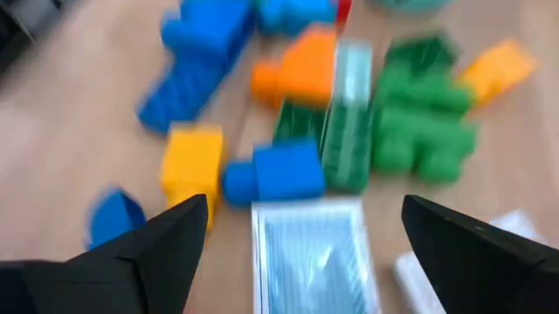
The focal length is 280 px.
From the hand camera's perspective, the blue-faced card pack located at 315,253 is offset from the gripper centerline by 5.0 cm down.
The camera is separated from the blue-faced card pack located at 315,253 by 15.8 cm.
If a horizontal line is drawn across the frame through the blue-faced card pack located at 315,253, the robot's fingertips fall above it.
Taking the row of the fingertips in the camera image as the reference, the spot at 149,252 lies below it.
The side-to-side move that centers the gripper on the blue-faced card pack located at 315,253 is 0.9 cm to the right.
